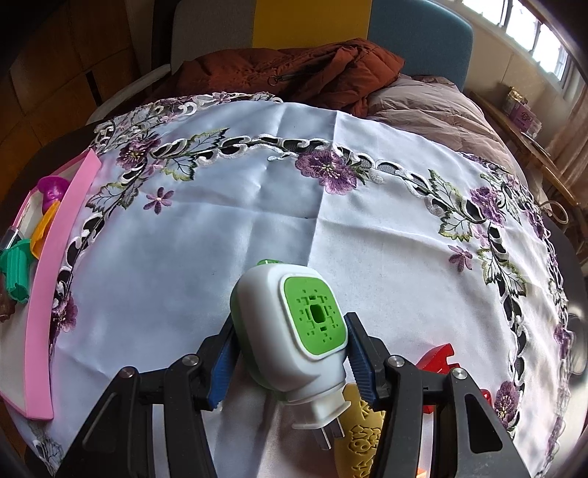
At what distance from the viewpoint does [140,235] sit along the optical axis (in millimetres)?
149

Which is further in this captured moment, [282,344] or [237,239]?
[237,239]

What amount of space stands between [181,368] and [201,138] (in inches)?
9.14

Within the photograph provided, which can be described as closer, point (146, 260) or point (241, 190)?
point (146, 260)

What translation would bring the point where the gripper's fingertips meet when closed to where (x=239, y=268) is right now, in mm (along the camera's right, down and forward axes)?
(-36, -29, 16)

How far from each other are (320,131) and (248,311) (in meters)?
0.219

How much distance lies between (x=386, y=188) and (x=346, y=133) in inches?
3.55

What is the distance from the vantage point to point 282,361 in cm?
7.6

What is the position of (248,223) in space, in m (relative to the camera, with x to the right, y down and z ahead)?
(-0.032, -0.025, 0.162)

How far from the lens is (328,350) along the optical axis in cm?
8.4

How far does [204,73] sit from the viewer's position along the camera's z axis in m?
0.413

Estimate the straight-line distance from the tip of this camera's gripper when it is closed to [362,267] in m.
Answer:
0.060

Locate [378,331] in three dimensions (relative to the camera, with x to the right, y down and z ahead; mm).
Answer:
(55, 47, 131)

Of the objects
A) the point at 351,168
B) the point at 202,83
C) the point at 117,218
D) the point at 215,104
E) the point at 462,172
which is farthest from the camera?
the point at 202,83

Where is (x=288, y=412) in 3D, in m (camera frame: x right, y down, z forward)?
(-0.002, 0.087, 0.105)

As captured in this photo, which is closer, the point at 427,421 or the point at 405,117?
the point at 427,421

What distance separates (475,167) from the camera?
0.750 ft

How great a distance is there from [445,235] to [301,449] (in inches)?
7.86

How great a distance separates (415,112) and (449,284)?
14.51 inches

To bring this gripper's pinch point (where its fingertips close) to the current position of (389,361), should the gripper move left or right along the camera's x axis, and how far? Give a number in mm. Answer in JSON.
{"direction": "right", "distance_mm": 36}

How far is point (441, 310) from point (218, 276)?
0.161m

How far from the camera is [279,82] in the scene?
1.291 ft

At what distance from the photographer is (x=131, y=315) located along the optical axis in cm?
12.2

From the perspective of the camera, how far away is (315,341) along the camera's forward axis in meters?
0.083

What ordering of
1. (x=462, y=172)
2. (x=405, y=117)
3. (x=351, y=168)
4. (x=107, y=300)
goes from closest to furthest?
(x=107, y=300) → (x=351, y=168) → (x=462, y=172) → (x=405, y=117)

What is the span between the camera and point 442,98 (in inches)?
12.57

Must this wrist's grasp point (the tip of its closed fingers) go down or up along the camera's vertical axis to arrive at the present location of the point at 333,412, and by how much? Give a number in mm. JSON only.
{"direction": "down", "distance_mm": 31}
